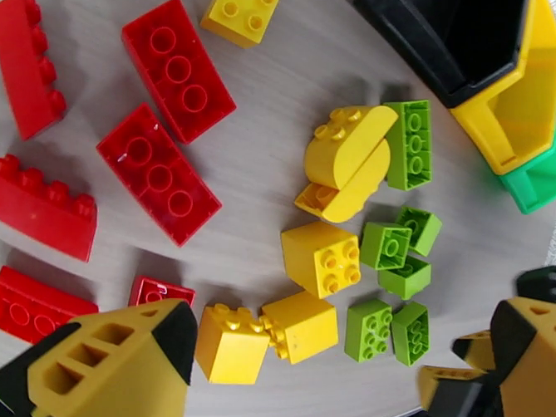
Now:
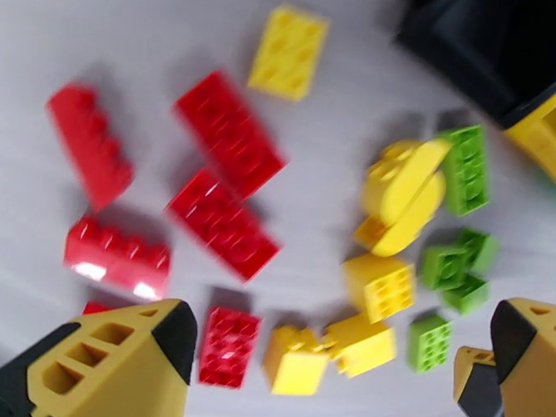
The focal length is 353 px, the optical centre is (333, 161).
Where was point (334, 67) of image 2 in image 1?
[290, 21]
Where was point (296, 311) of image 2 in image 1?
[230, 286]
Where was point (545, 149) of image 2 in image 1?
[489, 133]
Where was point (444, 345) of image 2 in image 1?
[385, 332]
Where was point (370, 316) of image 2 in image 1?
[318, 289]
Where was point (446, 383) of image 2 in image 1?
[384, 375]
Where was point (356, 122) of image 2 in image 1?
[305, 80]
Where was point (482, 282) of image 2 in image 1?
[424, 263]
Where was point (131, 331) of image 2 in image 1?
on the gripper
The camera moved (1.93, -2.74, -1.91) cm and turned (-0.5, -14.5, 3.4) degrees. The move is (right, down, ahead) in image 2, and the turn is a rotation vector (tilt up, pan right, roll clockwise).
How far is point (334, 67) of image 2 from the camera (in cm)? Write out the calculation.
Match in image 1: (290, 21)
Lens distortion: too large to triangulate
Depth by eye ≈ 22.2 cm
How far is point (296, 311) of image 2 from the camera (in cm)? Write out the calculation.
Match in image 1: (230, 286)
Lens distortion: too large to triangulate
Depth by eye ≈ 22.6 cm
